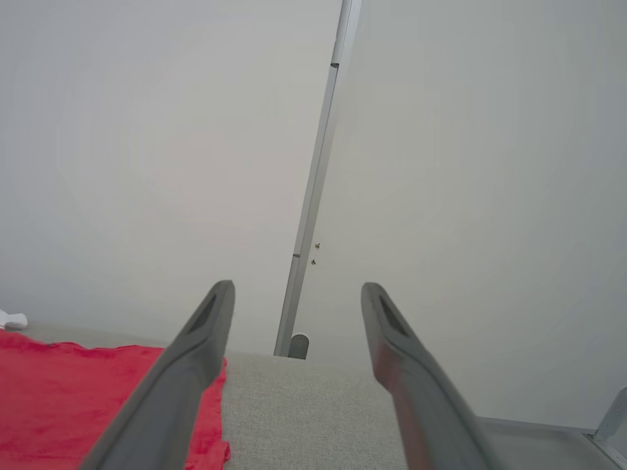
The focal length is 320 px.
Prompt: Tell me the distance from the camera to pixel (313, 155).
Response: 54.9 centimeters

Prompt: Tell me the distance from the camera to pixel (577, 370).
Response: 76.8 centimeters

Prompt: Tell me the distance from the camera to pixel (185, 93).
Response: 47.3 centimeters

Prompt: Tell me the distance from the camera to pixel (624, 86).
Response: 60.9 centimeters

Prompt: Tell me the distance from the camera to pixel (576, 232).
Response: 67.6 centimeters

Prompt: Tell me the distance from the camera to pixel (463, 334).
Response: 71.0 centimeters

